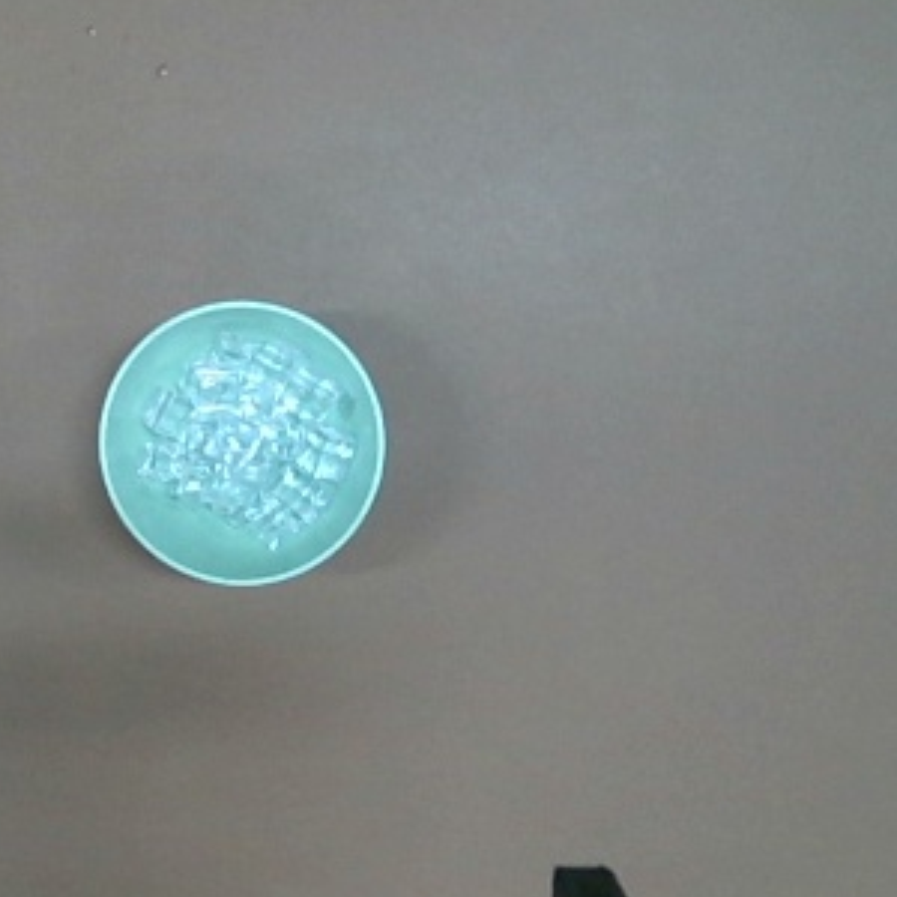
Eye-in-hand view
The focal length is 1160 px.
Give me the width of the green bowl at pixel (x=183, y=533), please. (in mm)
137 mm.
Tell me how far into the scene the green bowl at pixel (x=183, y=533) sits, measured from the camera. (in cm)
57.4 cm.
